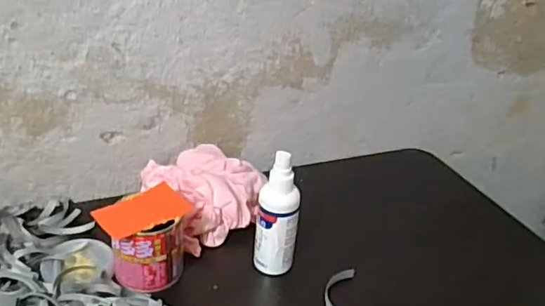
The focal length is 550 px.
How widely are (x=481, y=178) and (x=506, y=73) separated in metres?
0.182

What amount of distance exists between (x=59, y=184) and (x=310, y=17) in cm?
34.3

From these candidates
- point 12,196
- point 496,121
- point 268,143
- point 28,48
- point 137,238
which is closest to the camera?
point 137,238

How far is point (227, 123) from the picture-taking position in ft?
2.175

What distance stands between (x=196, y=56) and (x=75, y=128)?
151 millimetres

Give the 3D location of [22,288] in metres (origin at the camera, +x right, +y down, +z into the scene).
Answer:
(-0.216, 0.117, 0.475)

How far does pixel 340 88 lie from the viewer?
70.2 cm

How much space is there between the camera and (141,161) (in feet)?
2.089

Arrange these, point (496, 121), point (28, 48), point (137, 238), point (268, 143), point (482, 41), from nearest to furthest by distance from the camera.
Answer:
point (137, 238)
point (28, 48)
point (268, 143)
point (482, 41)
point (496, 121)

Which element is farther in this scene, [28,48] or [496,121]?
[496,121]

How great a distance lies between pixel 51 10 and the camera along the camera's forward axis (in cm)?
52.1

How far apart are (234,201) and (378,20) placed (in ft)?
0.964

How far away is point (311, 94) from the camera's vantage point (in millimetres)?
689

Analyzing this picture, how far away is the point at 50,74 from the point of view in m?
0.550

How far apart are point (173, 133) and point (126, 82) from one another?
0.280ft

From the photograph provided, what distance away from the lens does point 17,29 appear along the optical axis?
51.8 cm

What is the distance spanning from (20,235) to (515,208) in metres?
0.817

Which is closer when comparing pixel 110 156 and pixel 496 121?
pixel 110 156

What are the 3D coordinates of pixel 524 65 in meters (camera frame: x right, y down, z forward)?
(0.383, -0.133, 0.832)

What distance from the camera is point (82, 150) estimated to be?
0.601m

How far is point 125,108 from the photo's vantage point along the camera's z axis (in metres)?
0.599

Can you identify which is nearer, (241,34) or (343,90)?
(241,34)

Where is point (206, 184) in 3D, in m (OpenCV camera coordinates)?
(-0.069, 0.033, 0.573)
